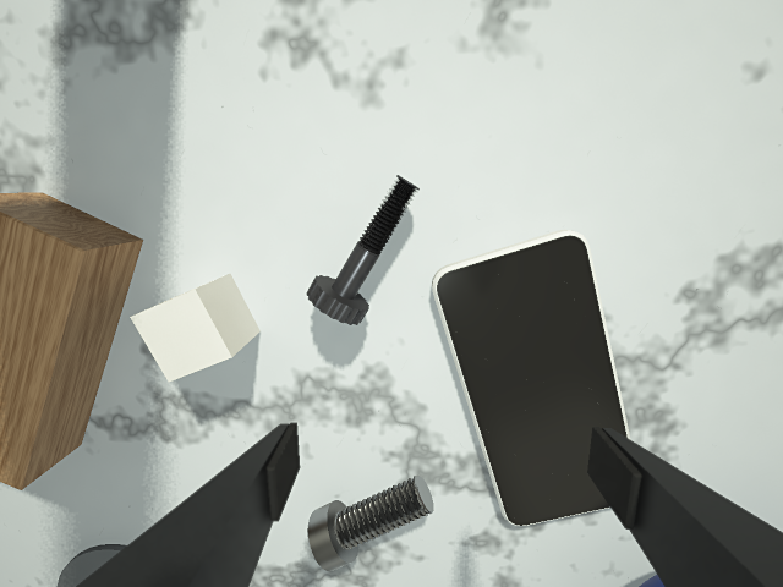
> How far do the fingertips need to slide left or right to match up with the cube at <197, 328>?
9.9cm left, more or less.
> am i left of the phone
True or false?
True.
> How far does the bolt at <361, 261> sit to either side of the jaws?
That's 2.9cm left.
> Side offset from my fingertips to the block at <54, 325>?
About 16.0cm left, I think.
> Give the along-axis distance from the fingertip plane to the phone.
That'd be 9.1cm.
> Tell me the sideways distance I'd have to cover to line up with the bolt at <365, 521>.
3.0cm left or so.
> Determine the lateral and vertical displacement of the end effector required to align it with the point at <408, 516> in the gripper's own frame.
Just 0.8cm left and 9.2cm down.
> What lateral offset separates the point at <557, 422> from the gripper's fingertips?
Around 6.7cm right.
